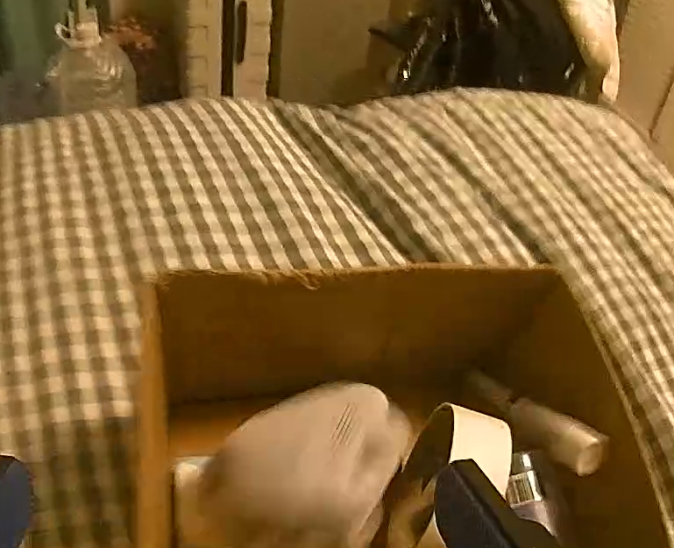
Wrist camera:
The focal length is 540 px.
please estimate depth for pixel (515, 79)
Approximately 113.6 cm.
Which is closer to the camera if you compare pixel (377, 259) and pixel (652, 238)?
It's pixel (377, 259).
Compute the depth of pixel (301, 96) in camera coordinates.
Approximately 183.2 cm.
Using depth, how far is pixel (652, 238) from pixel (301, 96)?
My estimate is 153.4 cm.
What distance is pixel (382, 547) from the camera at?
Roughly 25.7 cm.
Estimate the distance from the camera to pixel (580, 373).
Pixel (580, 373) sits about 25.9 cm away.
What's the depth to pixel (418, 271)?
It's 25.1 cm away.
